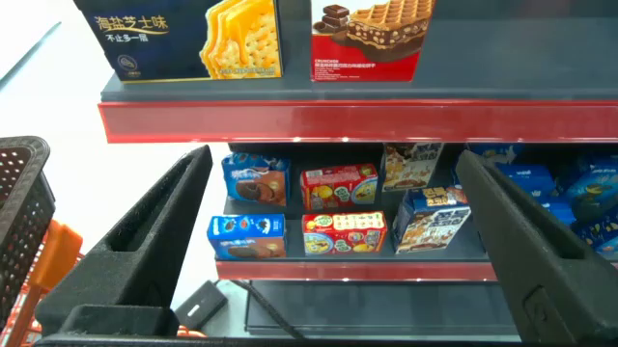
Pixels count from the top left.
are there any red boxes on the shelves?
yes, there are red boxes on the shelves.
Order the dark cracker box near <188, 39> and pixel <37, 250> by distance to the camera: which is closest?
The dark cracker box near <188, 39> is the nearer one.
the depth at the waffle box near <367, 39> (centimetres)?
25.6 centimetres.
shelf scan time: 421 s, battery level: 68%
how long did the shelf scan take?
the shelf scan took 421 s.
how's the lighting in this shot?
it's bright overall, with the left side looking very white and the back of the lower shelf in shadow.
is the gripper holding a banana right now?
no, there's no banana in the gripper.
